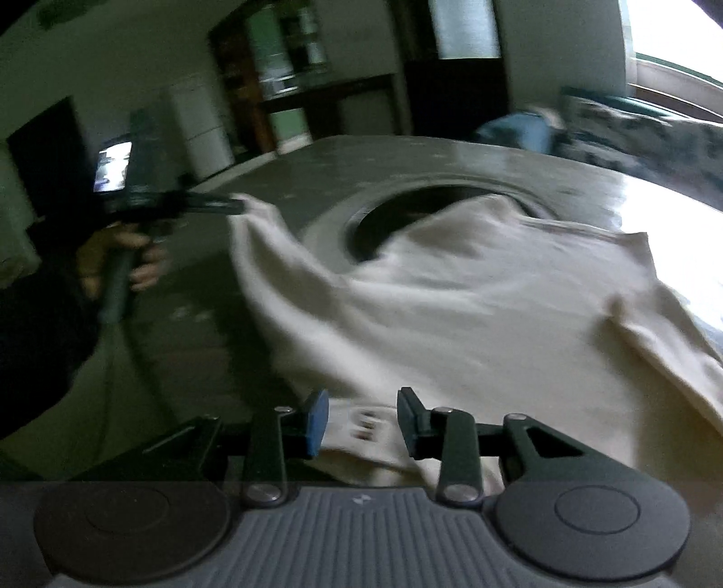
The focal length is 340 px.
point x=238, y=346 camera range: 27.6 cm
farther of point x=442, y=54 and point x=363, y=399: point x=442, y=54
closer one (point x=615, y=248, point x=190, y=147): point x=615, y=248
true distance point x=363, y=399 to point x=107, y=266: 27.3 cm
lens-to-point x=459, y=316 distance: 25.2 cm
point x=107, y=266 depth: 25.5 cm
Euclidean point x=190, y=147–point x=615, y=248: 451.6 cm
